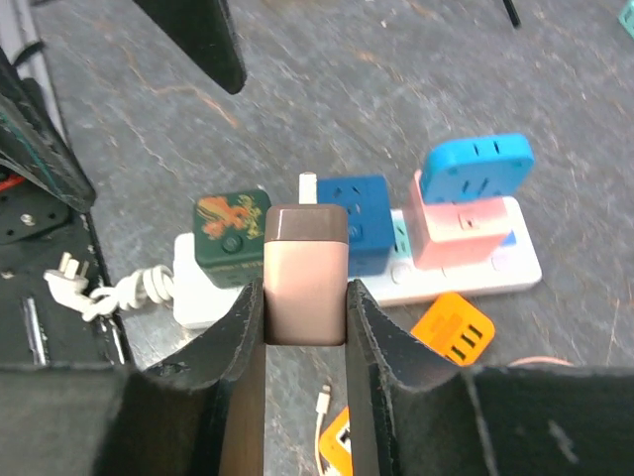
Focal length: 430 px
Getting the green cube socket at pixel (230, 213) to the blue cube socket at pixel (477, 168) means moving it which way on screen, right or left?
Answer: right
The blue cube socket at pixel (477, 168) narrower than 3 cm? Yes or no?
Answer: No
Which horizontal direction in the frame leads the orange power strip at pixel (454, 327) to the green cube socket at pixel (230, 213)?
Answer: left
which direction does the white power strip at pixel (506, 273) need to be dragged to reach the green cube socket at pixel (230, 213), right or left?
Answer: left
